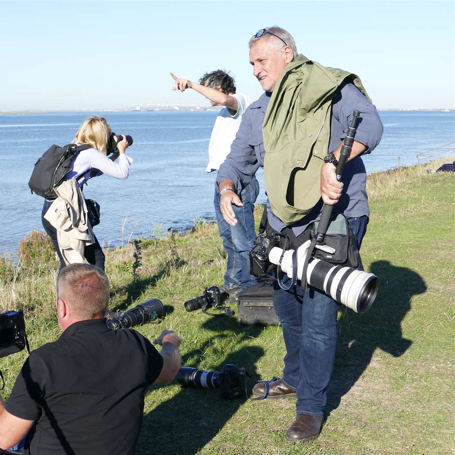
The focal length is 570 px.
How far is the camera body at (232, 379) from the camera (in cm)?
371.5
